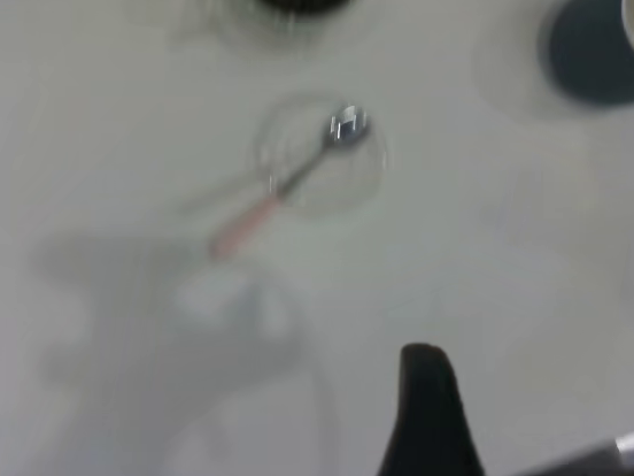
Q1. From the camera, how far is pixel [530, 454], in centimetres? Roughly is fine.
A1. 51 centimeters.

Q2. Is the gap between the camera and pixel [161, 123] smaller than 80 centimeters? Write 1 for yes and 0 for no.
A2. 1

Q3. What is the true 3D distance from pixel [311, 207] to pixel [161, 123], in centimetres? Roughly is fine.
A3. 11 centimeters.

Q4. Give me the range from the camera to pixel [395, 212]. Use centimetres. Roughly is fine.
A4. 49 centimeters.

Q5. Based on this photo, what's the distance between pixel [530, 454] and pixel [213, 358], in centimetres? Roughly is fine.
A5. 24 centimeters.

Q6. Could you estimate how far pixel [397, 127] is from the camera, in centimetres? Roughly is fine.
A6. 50 centimeters.

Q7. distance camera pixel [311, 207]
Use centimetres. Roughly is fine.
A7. 48 centimeters.

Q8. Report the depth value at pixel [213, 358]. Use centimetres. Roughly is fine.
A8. 47 centimeters.

